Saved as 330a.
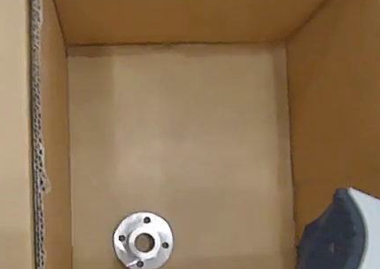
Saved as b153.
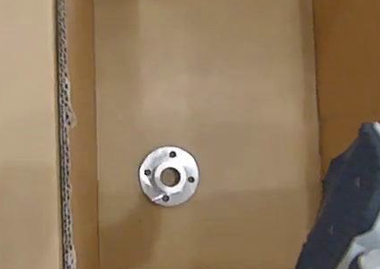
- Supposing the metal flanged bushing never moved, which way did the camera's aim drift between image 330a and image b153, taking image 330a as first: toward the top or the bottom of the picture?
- the bottom
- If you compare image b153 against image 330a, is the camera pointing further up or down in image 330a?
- up
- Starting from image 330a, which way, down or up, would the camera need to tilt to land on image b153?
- down
